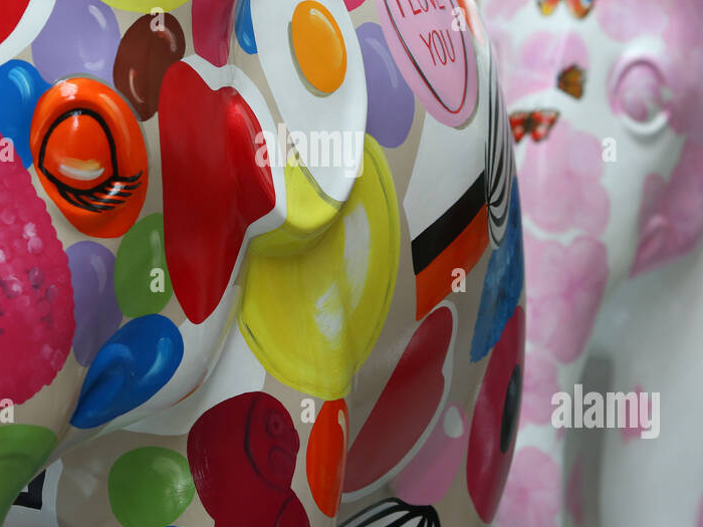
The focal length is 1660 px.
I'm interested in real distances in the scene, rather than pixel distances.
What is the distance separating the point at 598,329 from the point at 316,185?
114cm

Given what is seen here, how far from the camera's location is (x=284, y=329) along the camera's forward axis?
4.39ft

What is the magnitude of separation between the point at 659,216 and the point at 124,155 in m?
1.20

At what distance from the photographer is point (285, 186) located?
4.25ft

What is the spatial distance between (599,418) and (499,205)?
83cm

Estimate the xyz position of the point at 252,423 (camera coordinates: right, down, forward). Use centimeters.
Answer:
(-8, 13, 133)

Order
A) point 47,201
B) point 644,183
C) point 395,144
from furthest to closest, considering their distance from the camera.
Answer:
1. point 644,183
2. point 395,144
3. point 47,201

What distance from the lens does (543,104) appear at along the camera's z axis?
86.6 inches

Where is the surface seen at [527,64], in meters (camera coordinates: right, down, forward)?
(0.24, -0.27, 2.24)

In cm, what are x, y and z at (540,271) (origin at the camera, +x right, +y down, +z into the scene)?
(24, 1, 216)

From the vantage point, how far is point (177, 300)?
4.18 feet

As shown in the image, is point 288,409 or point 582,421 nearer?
point 288,409

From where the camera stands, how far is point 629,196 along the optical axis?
217 cm

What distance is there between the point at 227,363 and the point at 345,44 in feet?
0.92

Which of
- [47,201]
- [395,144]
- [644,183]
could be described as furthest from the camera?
[644,183]

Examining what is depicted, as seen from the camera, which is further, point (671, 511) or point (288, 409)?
point (671, 511)

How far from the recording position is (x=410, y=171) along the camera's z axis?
1.43m

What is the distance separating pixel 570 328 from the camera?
7.11ft

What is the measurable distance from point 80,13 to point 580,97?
1.11 metres

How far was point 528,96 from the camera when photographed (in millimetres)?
2216

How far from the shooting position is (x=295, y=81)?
1.32m

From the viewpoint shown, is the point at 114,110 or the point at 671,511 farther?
the point at 671,511

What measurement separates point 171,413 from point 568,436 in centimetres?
123
